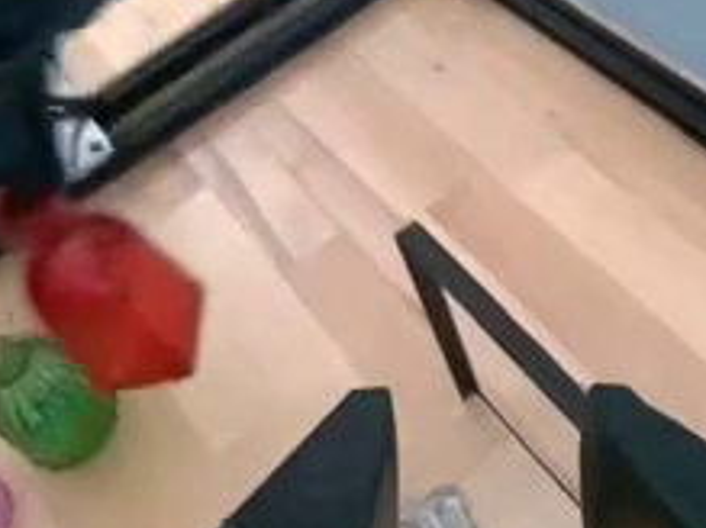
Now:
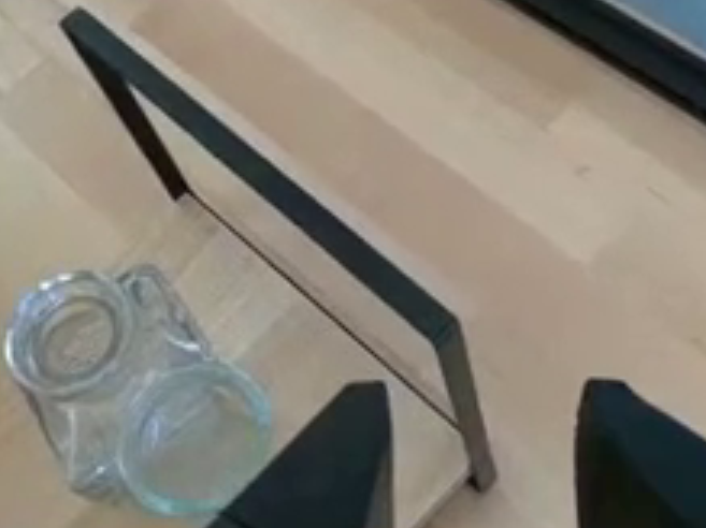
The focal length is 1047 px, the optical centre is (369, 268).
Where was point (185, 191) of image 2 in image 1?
[475, 393]
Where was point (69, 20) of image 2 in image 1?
[404, 231]
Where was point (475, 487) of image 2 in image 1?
out of view
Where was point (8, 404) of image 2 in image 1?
out of view
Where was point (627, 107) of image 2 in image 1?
out of view
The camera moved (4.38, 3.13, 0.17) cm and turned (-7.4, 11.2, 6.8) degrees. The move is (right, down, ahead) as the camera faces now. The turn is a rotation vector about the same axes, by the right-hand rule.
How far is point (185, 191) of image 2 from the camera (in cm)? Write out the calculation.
In image 1: (475, 393)
Lens distortion: small
With the camera's turn undone = (475, 393) rotated by (7.4, -11.2, -6.8) degrees = (276, 256)
Disparity in x = 276 - 185 = 91 px
Pixels from centre = 276 - 369 = -93 px
Depth = (focal length · move right - pixels from centre · move ahead) / disparity = (1047 · 4.38 - (-93) · 0.17) / 91 = (4585.86 - (-15.81)) / 91 = 4601.67 / 91 = 50.6 cm
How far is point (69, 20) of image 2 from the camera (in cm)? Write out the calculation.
In image 1: (404, 231)
Lens distortion: small
With the camera's turn undone = (404, 231) rotated by (7.4, -11.2, -6.8) degrees = (184, 101)
Disparity in x = 184 - 69 = 115 px
Pixels from centre = 184 - 369 = -185 px
Depth = (focal length · move right - pixels from centre · move ahead) / disparity = (1047 · 4.38 - (-185) · 0.17) / 115 = (4585.86 - (-31.45)) / 115 = 4617.31 / 115 = 40.2 cm
